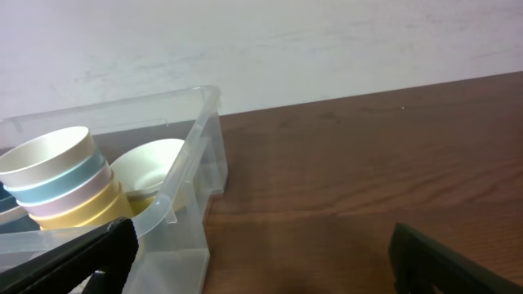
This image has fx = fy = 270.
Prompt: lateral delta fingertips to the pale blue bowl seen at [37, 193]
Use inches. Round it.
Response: left 7 in

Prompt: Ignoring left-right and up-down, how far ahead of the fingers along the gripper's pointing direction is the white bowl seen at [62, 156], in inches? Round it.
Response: about 4 in

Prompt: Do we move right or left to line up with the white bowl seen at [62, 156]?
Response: left

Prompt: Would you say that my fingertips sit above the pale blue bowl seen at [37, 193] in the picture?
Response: nope

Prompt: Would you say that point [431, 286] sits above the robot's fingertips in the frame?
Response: nope

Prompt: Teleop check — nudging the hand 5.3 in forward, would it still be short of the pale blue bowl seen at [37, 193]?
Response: nope

